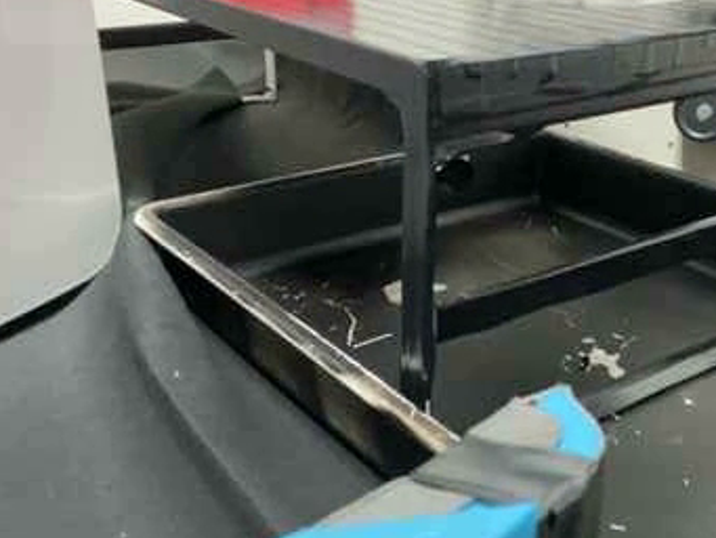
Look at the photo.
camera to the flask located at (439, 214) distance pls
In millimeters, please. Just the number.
No flask visible.
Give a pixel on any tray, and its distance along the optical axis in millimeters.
(303, 352), 340 millimetres
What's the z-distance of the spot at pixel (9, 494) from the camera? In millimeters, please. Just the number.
325
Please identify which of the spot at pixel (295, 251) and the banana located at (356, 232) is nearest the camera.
Not in the image.
